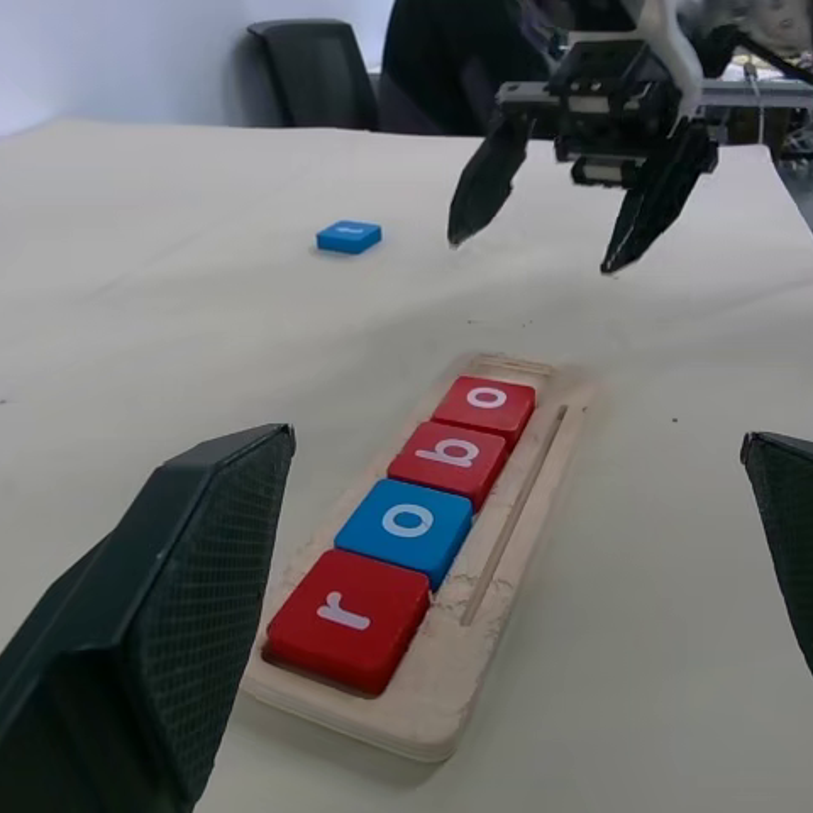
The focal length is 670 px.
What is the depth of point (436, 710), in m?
0.133
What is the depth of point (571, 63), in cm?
26.7
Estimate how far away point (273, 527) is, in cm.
10.0
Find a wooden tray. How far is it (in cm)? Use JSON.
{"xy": [417, 718], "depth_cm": 13.1}
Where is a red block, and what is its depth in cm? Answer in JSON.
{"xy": [346, 625], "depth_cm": 14.3}
